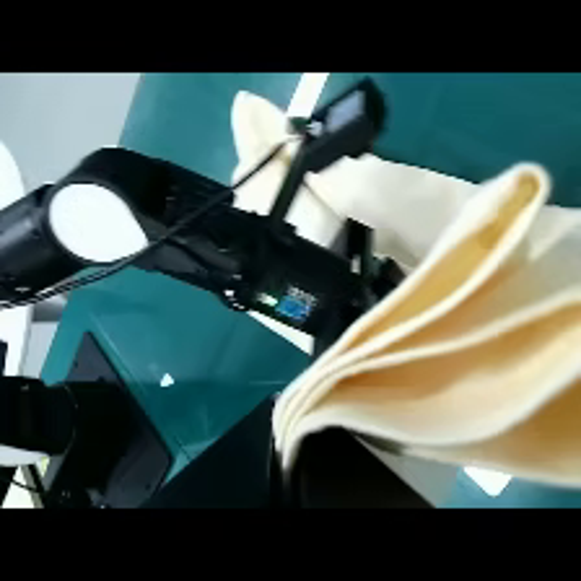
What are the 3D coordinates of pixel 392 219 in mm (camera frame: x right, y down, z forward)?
(105, -77, 443)

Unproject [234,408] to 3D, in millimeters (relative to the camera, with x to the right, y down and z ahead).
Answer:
(-17, 85, 590)

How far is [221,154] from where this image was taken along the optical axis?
0.622 metres

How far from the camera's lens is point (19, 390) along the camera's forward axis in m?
0.640

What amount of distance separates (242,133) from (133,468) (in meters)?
0.406

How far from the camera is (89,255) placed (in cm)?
34.6

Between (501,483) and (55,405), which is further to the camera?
(55,405)

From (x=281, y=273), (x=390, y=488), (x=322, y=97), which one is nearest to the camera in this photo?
(x=390, y=488)

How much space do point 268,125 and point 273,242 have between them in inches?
9.63

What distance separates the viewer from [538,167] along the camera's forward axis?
1.252ft

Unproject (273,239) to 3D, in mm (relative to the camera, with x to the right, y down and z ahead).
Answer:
(13, -49, 351)

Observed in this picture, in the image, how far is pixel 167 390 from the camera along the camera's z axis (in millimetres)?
676

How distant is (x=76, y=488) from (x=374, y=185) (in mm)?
553

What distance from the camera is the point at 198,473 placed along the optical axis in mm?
117

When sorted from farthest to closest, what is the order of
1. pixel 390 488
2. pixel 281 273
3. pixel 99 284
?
1. pixel 99 284
2. pixel 281 273
3. pixel 390 488

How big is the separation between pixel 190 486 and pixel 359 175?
402mm

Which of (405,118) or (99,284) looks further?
(99,284)

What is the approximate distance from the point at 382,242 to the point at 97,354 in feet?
1.572

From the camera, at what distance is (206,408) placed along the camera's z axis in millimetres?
624

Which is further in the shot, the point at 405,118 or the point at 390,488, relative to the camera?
the point at 405,118

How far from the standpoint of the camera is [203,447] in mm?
624

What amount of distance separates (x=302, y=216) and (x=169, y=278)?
230mm

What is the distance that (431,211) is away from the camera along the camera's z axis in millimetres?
422
